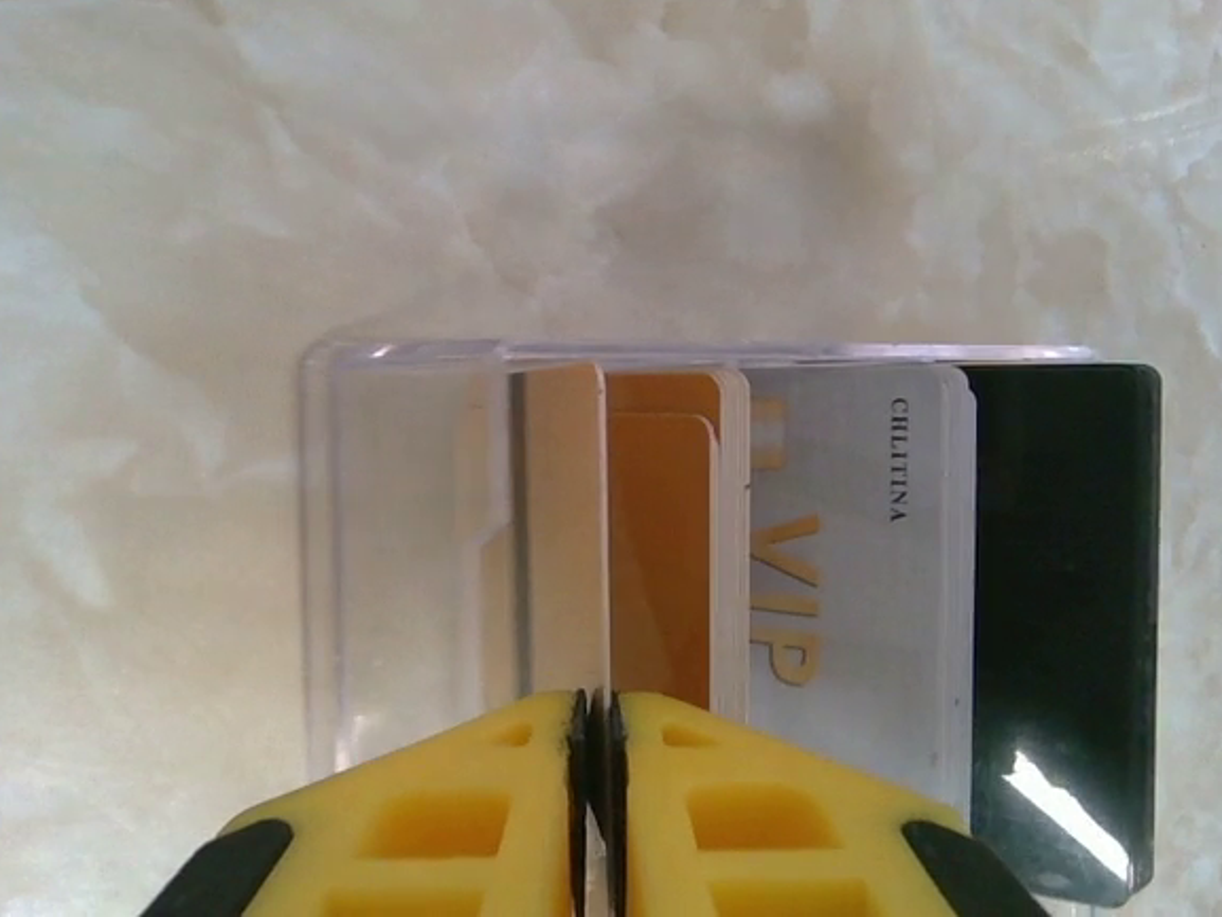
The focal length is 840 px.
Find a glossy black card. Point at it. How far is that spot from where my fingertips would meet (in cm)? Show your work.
Where the fingertips would meet: pixel (601, 732), depth ~ 9.3 cm
Glossy black card: pixel (1068, 435), depth ~ 12.6 cm
Ahead = object depth - fingertip depth = 12.6 - 9.3 = 3.3 cm
Right of the fingertips ~ 7.1 cm
Down from the fingertips ~ -3.3 cm
Distance = sqrt(ahead**2 + right**2 + down**2) = sqrt(3.3**2 + 7.1**2 + (-3.3)**2) = 8.5 cm
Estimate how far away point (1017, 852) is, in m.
0.13
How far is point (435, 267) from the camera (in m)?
0.15
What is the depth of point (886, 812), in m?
0.06
